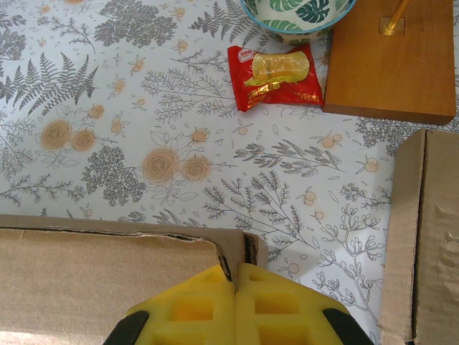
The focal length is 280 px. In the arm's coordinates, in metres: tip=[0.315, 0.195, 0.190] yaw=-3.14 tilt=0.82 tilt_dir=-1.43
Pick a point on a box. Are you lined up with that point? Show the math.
Box: pixel (72, 273)
Spot straight below the gripper: (263, 280)
Error right in the image ≈ -0.066 m
Error up in the image ≈ 0.003 m
Image right, in the arm's axes = (cos(yaw), sin(yaw)) = (cos(-3.14), sin(-3.14)) = (-1.000, -0.002)
Image up, in the arm's axes = (-sin(yaw), cos(yaw)) = (0.002, -1.000)
Move = error right × image right + error up × image up = -0.066 × (-1.000, -0.002) + 0.003 × (0.002, -1.000) = (0.066, -0.003) m
Goal = tip + move = (0.315, 0.195) + (0.066, -0.003) = (0.381, 0.192) m
Distance to move = √(0.066² + (-0.003)²) = 0.066 m
Lined up (within 0.02 m)? 0.066 ≥ 0.02, so no
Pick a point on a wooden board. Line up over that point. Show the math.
Wooden board: pixel (384, 77)
Spot straight below the gripper: (263, 280)
Error right in the image ≈ 0.135 m
Error up in the image ≈ 0.191 m
Image right, in the arm's axes = (cos(yaw), sin(yaw)) = (cos(-3.14), sin(-3.14)) = (-1.000, -0.002)
Image up, in the arm's axes = (-sin(yaw), cos(yaw)) = (0.002, -1.000)
Move = error right × image right + error up × image up = 0.135 × (-1.000, -0.002) + 0.191 × (0.002, -1.000) = (-0.135, -0.191) m
Goal = tip + move = (0.315, 0.195) + (-0.135, -0.191) = (0.180, 0.004) m
Distance to move = √((-0.135)² + (-0.191)²) = 0.234 m
Lined up before the move (within 0.02 m)? 0.234 ≥ 0.02, so no
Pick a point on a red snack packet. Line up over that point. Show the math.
Red snack packet: pixel (305, 91)
Spot straight below the gripper: (263, 280)
Error right in the image ≈ 0.054 m
Error up in the image ≈ 0.183 m
Image right, in the arm's axes = (cos(yaw), sin(yaw)) = (cos(-3.14), sin(-3.14)) = (-1.000, -0.002)
Image up, in the arm's axes = (-sin(yaw), cos(yaw)) = (0.002, -1.000)
Move = error right × image right + error up × image up = 0.054 × (-1.000, -0.002) + 0.183 × (0.002, -1.000) = (-0.054, -0.183) m
Goal = tip + move = (0.315, 0.195) + (-0.054, -0.183) = (0.261, 0.012) m
Distance to move = √((-0.054)² + (-0.183)²) = 0.191 m
Lined up before the move (within 0.02 m)? 0.191 ≥ 0.02, so no
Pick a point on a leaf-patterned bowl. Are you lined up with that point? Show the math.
Leaf-patterned bowl: pixel (292, 21)
Spot straight below the gripper: (263, 280)
Error right in the image ≈ 0.051 m
Error up in the image ≈ 0.287 m
Image right, in the arm's axes = (cos(yaw), sin(yaw)) = (cos(-3.14), sin(-3.14)) = (-1.000, -0.002)
Image up, in the arm's axes = (-sin(yaw), cos(yaw)) = (0.002, -1.000)
Move = error right × image right + error up × image up = 0.051 × (-1.000, -0.002) + 0.287 × (0.002, -1.000) = (-0.050, -0.287) m
Goal = tip + move = (0.315, 0.195) + (-0.050, -0.287) = (0.265, -0.092) m
Distance to move = √((-0.050)² + (-0.287)²) = 0.291 m
Lined up (within 0.02 m)? 0.291 ≥ 0.02, so no
